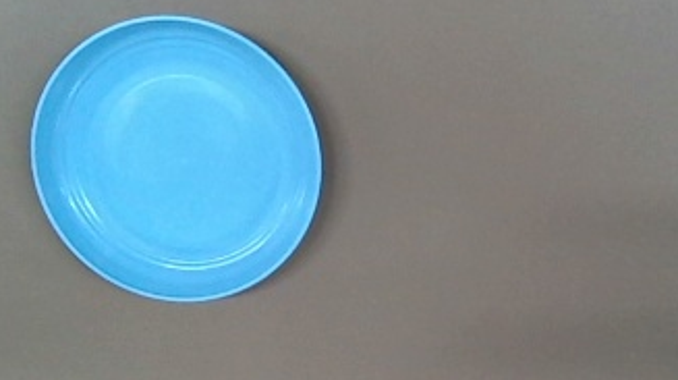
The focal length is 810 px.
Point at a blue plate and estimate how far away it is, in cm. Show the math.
Location: (177, 163)
Endpoints: (32, 158), (320, 158)
Apparent span = 320 - 32 = 288 px
True span ≈ 19.8 cm
Distance from the camera = focal length · true span / apparent span = 810 · 19.8 / 288 = 55.7 cm
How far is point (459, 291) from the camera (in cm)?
60.8
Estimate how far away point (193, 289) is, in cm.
58.3
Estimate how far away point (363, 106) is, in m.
0.57
